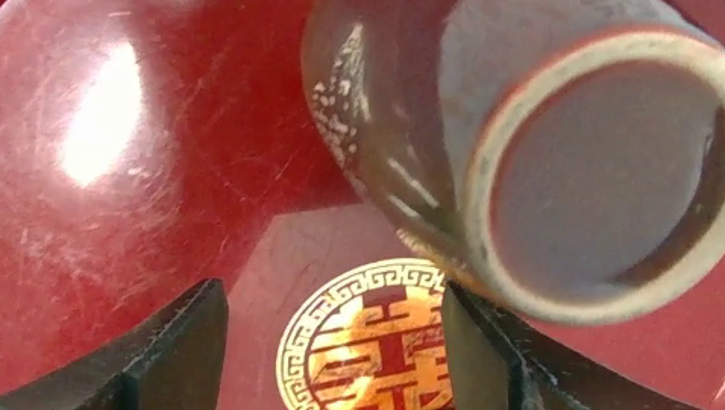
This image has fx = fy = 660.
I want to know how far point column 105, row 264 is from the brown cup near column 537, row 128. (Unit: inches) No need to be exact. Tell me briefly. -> Straight line: 5 inches.
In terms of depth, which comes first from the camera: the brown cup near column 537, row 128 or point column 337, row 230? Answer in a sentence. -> The brown cup near column 537, row 128 is nearer the lens.
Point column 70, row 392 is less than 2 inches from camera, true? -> No
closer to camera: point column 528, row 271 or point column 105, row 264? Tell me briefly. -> Looks like point column 528, row 271.
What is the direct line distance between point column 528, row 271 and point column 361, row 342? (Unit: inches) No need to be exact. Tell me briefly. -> Estimated: 4 inches.
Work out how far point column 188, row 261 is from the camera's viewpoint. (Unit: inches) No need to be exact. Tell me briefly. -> Close to 7 inches.
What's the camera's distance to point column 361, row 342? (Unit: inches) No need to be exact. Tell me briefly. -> Estimated at 8 inches.
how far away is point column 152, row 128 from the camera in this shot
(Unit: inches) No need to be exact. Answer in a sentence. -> That's 6 inches.
